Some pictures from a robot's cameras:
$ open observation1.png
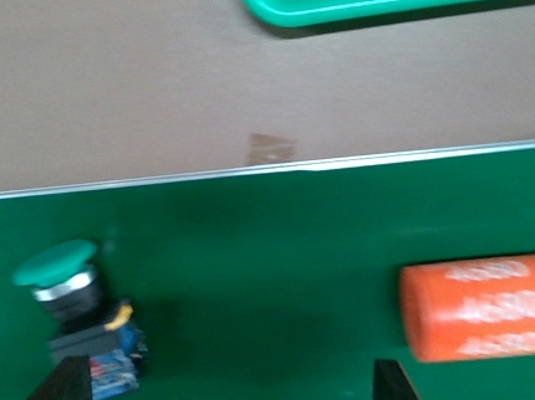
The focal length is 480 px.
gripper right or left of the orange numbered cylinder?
Left
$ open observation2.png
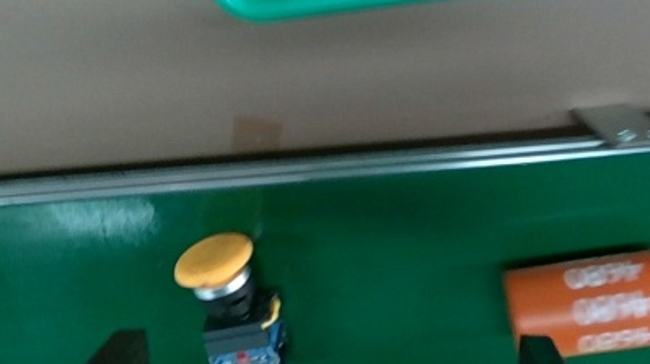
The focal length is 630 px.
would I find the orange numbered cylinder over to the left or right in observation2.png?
Right
